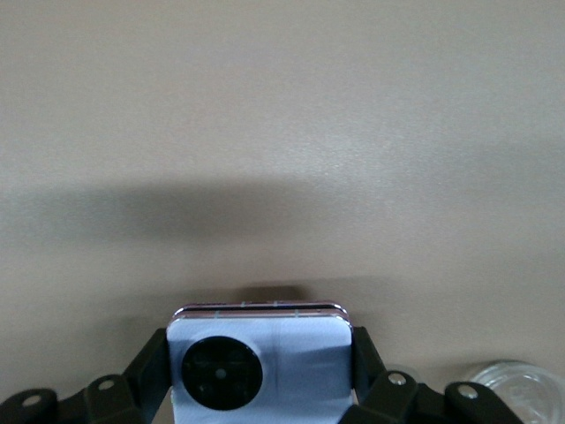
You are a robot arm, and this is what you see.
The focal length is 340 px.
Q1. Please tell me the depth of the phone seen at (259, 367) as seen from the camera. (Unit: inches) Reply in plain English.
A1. The phone seen at (259, 367) has a depth from the camera of 4.9 in.

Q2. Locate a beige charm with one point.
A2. I can't find the beige charm in this picture.

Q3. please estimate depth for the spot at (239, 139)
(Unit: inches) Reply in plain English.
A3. The spot at (239, 139) lies at roughly 6.6 in from the camera.

